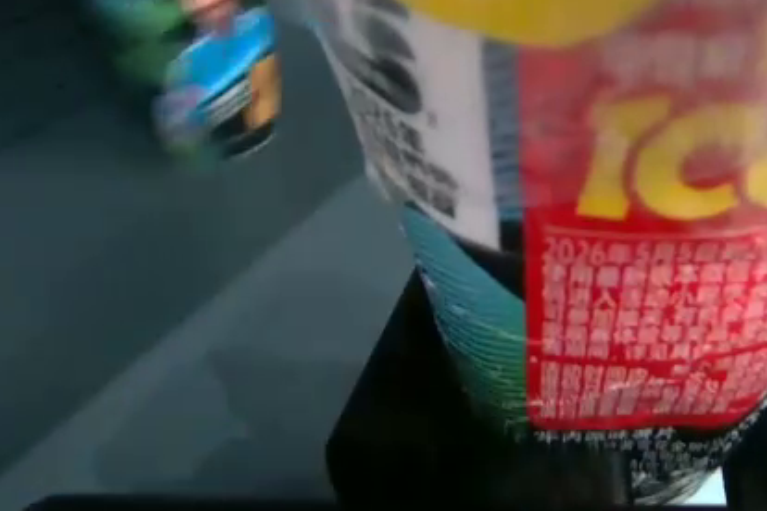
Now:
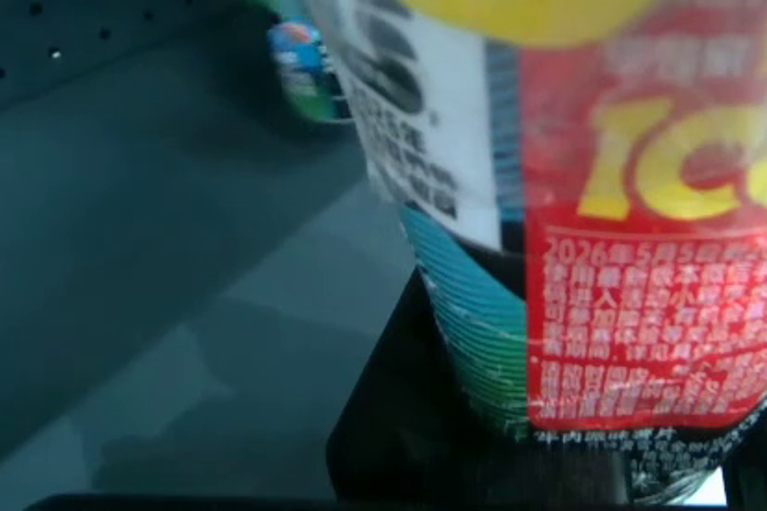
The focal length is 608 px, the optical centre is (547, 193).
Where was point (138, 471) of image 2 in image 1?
out of view
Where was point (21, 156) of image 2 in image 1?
out of view
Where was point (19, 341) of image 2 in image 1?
out of view
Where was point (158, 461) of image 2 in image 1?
out of view
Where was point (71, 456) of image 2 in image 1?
out of view
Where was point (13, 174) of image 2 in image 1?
out of view
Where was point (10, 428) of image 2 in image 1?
out of view
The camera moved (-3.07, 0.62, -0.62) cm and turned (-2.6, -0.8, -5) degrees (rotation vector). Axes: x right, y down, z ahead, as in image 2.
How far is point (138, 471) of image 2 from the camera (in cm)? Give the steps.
In image 1: out of view, so can't triangulate
Depth: about 19.5 cm
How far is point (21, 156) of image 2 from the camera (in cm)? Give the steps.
In image 1: out of view, so can't triangulate
Depth: about 26.7 cm
